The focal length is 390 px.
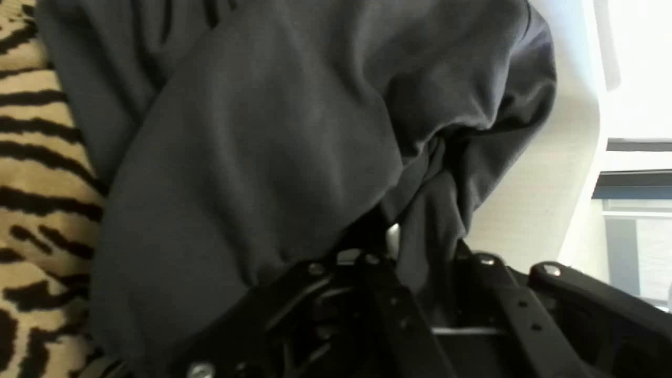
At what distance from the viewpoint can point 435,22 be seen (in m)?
0.138

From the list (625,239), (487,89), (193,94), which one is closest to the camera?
(193,94)

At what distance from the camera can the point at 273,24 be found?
11.6 cm

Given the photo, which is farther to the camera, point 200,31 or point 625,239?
point 625,239

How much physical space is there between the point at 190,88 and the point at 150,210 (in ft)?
0.119

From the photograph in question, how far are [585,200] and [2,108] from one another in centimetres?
22.5

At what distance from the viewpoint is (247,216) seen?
11.5 cm

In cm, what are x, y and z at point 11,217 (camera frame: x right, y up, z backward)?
(-8.8, -0.7, -10.4)

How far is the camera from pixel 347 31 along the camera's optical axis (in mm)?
122

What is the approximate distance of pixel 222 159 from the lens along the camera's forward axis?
4.37 inches

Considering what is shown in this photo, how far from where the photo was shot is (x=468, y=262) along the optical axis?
132 millimetres

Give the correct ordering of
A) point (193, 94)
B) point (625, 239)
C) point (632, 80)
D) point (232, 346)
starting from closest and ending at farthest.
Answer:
point (232, 346) → point (193, 94) → point (632, 80) → point (625, 239)

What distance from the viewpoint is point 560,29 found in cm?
18.5

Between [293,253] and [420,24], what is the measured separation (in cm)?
9.1

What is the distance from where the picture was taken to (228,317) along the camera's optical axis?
9.8 centimetres

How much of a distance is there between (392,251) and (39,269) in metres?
0.106

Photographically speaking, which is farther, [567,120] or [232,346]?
[567,120]

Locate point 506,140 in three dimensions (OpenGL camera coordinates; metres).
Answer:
(0.068, 0.020, -0.156)

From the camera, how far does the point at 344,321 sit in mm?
120

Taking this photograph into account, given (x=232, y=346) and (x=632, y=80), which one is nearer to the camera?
(x=232, y=346)

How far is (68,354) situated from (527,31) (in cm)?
18.9

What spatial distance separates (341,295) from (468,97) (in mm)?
79

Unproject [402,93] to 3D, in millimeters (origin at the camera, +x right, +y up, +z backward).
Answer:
(22, 33, -131)
